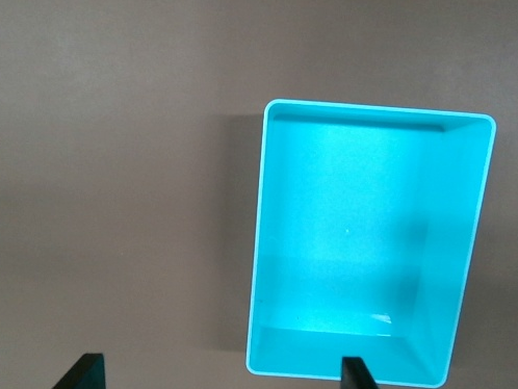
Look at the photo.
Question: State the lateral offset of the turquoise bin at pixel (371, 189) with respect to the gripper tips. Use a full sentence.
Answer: The off-center distance of the turquoise bin at pixel (371, 189) from the gripper centerline is 17.0 cm right.

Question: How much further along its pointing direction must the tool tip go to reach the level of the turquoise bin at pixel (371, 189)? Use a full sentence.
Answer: Counting only the direction the gripper points, the turquoise bin at pixel (371, 189) is ahead of the jaw tips by 37.1 cm.

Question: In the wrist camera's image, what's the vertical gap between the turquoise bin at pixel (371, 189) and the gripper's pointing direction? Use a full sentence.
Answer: The gripper's vertical error to the turquoise bin at pixel (371, 189), expressed in its own frame, is 5.3 cm up.

